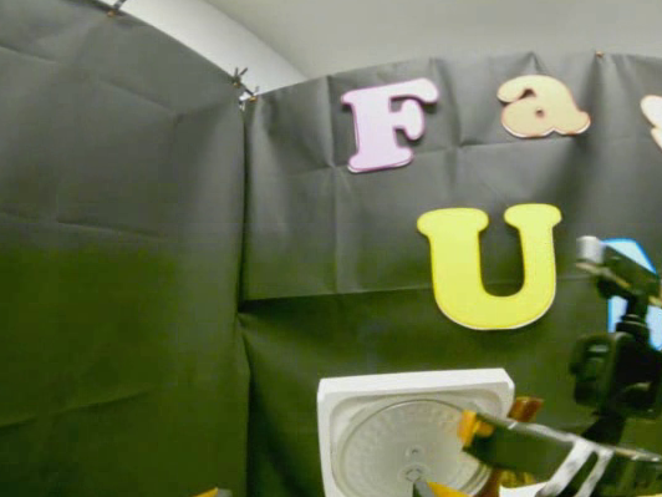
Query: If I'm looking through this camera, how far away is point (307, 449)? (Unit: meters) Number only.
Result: 0.960
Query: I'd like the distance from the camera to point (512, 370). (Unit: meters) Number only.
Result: 0.851
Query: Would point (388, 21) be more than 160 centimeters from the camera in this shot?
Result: Yes
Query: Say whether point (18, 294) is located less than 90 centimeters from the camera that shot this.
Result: Yes
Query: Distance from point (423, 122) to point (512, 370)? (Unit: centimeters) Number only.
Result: 81.2
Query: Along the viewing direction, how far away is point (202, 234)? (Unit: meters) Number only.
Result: 1.046
